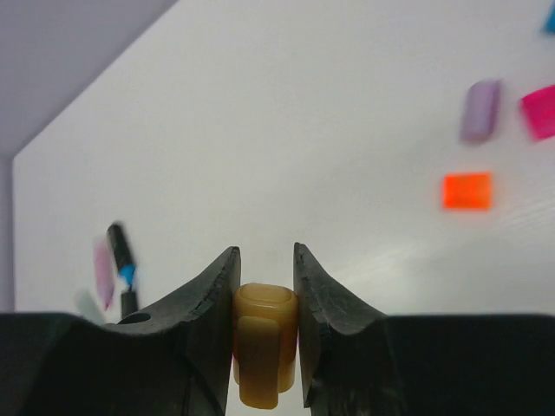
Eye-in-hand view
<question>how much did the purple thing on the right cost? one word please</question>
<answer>unknown</answer>
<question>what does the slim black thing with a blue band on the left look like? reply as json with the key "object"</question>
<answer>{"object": "pen or marker"}</answer>
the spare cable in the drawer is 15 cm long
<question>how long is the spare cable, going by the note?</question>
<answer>15 cm</answer>
<question>From the viewpoint of this shot, is point (146, 161) under 0.3 m away? Write 1 for yes and 0 for no.</question>
<answer>0</answer>
<question>Which of the spot at pixel (264, 345) and point (533, 304) is at the greater distance from the camera?</question>
<answer>point (533, 304)</answer>
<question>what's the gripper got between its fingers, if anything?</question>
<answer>a shiny yellow-orange rounded thing</answer>
<question>Compare the depth of point (376, 124) and point (245, 389); which is closer to the camera?</question>
<answer>point (245, 389)</answer>
<question>Given point (507, 176) and point (21, 202), return the one closer to the camera.</question>
<answer>point (507, 176)</answer>
